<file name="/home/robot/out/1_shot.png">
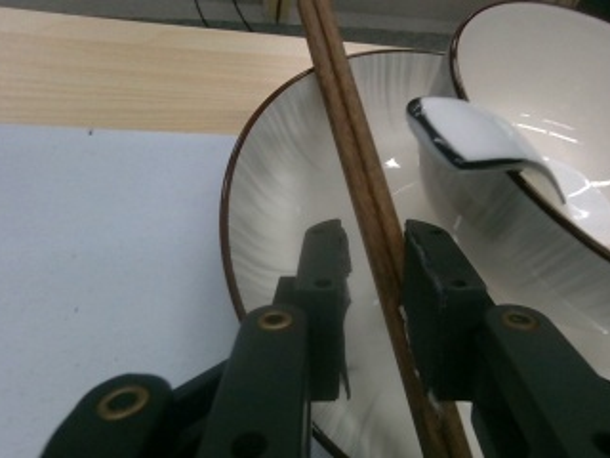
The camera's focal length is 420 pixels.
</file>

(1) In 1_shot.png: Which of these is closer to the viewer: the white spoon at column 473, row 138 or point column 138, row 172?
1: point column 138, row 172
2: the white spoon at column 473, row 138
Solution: 2
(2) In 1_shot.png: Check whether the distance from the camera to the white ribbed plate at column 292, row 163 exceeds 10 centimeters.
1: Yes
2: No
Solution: 1
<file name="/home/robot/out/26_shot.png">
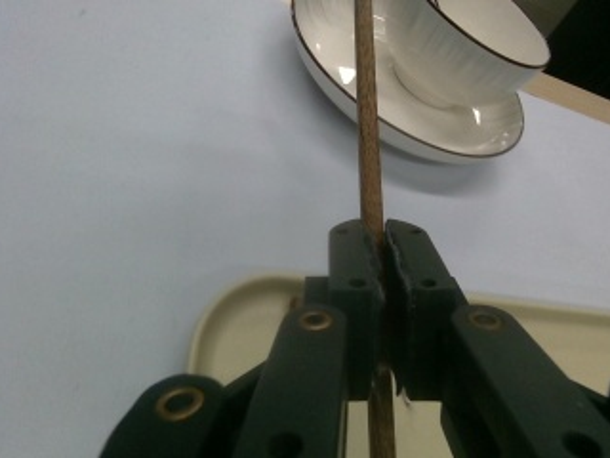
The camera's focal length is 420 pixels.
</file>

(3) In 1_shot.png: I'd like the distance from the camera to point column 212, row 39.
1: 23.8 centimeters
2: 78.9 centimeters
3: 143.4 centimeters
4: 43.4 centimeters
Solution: 1
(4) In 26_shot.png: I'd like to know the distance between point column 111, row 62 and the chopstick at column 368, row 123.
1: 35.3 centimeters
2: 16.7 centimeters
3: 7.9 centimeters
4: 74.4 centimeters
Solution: 2
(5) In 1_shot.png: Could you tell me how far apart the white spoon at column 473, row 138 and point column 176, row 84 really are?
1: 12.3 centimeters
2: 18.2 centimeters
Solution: 2
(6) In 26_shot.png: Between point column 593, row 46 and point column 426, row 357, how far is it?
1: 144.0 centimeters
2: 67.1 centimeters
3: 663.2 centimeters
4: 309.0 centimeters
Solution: 1
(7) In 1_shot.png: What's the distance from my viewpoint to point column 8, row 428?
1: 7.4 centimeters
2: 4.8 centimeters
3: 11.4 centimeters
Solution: 3
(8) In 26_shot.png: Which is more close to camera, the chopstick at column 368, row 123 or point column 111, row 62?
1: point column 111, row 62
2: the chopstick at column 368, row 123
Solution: 2
